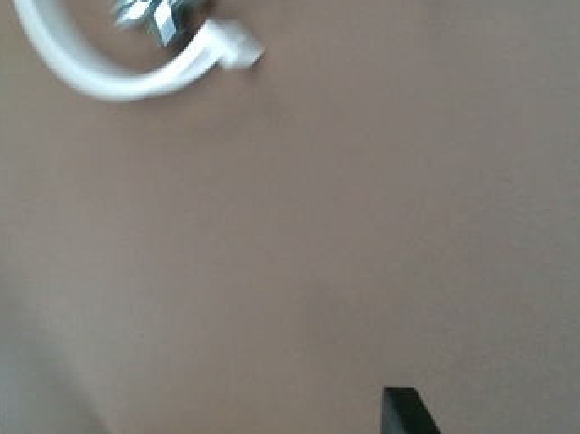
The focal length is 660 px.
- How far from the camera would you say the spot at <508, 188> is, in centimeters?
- 30.2cm
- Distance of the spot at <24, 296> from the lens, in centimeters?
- 49.2cm
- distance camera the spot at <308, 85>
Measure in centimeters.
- 33.0cm
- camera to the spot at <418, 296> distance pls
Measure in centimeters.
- 33.8cm
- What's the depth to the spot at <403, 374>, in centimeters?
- 35.6cm
